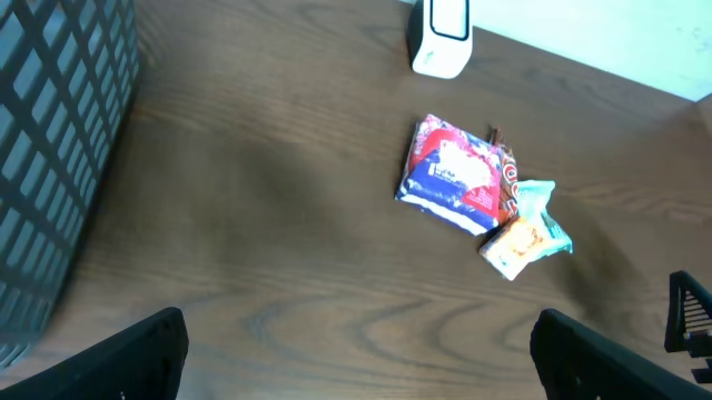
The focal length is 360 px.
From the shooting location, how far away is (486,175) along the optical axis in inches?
18.63

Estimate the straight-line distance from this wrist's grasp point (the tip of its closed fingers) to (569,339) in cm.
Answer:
5.0

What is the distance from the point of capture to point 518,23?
0.694 m

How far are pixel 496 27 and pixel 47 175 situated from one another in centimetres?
74.2

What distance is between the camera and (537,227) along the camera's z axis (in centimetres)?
49.1

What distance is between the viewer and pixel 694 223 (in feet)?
2.281

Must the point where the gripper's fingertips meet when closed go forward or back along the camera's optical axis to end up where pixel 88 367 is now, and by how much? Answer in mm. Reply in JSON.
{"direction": "back", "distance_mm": 31}

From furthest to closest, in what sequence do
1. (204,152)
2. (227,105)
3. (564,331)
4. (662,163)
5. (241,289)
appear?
(662,163), (227,105), (204,152), (241,289), (564,331)

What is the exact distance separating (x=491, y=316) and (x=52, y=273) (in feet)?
1.519

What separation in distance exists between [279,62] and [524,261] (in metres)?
0.427

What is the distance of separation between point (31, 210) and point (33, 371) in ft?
0.582

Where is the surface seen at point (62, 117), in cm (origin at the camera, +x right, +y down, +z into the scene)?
(-19.1, -5.4, 23.1)

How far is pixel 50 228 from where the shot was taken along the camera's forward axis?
0.254 metres

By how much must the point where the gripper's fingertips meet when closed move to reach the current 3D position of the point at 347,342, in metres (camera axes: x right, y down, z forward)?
(-0.010, 0.123, 0.302)

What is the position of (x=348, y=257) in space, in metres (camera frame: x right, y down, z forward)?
(-0.011, 0.068, 0.434)

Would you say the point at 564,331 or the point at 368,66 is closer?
the point at 564,331

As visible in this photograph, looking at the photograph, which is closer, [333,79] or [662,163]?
[333,79]

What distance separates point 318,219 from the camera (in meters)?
0.439

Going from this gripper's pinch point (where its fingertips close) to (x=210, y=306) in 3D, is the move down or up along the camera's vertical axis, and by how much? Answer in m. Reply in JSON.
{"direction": "down", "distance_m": 0.073}

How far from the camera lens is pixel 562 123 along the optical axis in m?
0.668

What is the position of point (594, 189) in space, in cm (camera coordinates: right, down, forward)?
(41.7, -2.0, 63.1)

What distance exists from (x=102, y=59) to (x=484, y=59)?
597mm

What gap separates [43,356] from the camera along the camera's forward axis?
308 mm

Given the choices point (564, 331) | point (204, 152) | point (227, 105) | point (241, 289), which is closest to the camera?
point (564, 331)

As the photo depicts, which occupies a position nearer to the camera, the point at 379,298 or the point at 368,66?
the point at 379,298

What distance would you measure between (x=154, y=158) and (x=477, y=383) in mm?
458

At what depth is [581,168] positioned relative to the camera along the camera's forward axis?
2.100 feet
